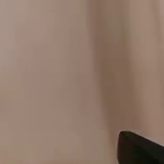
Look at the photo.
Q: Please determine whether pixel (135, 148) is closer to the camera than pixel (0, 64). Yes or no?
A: yes
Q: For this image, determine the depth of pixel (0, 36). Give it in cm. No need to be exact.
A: Around 21 centimeters.
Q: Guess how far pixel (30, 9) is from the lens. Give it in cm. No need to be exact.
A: Roughly 21 centimeters.
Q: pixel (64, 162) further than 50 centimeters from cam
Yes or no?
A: no
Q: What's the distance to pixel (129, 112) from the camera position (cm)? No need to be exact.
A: I'd say 23 centimeters.
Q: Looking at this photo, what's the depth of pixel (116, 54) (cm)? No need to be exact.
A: Maybe 23 centimeters.
